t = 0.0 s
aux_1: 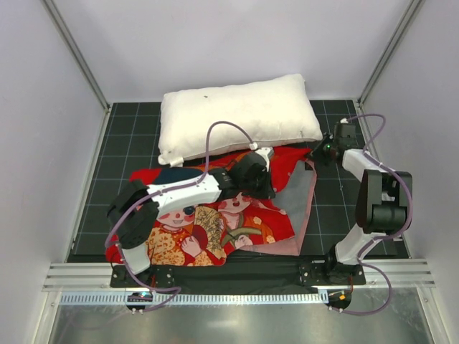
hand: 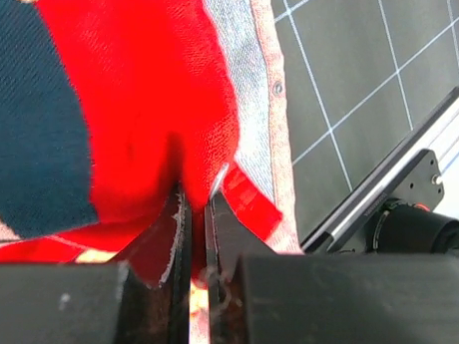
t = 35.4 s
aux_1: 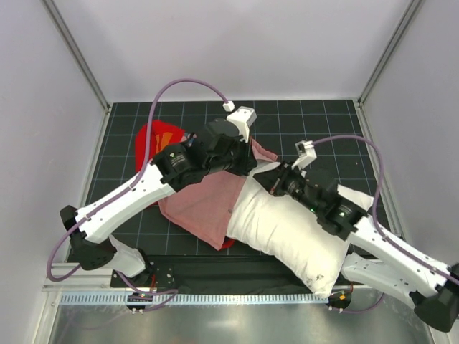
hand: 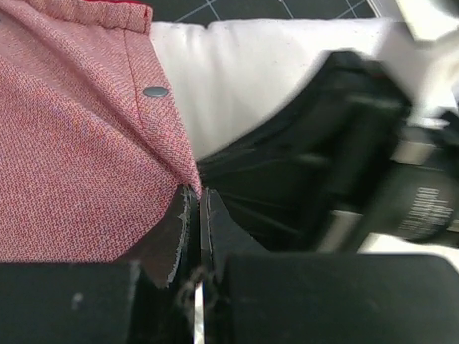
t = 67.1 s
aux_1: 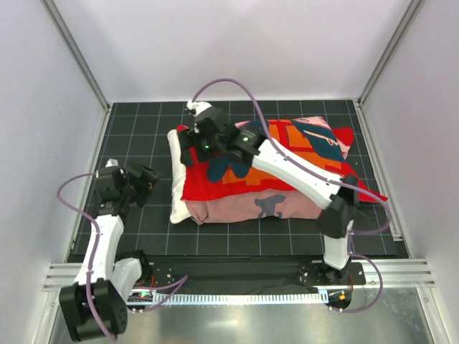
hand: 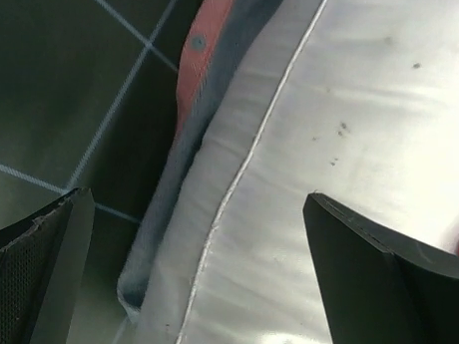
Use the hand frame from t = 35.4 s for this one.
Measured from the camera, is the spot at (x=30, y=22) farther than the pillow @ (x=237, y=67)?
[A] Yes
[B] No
[B]

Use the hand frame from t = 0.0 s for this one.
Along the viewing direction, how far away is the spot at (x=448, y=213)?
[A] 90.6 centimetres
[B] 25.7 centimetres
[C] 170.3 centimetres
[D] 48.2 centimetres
[D]

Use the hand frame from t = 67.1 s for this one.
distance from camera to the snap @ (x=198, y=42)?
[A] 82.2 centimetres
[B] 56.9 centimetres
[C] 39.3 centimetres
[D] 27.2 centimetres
[D]

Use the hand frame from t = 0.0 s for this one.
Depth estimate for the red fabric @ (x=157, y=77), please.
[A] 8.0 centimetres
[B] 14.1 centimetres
[B]

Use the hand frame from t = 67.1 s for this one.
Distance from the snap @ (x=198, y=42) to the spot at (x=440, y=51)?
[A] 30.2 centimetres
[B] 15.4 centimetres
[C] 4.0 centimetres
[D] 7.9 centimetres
[B]

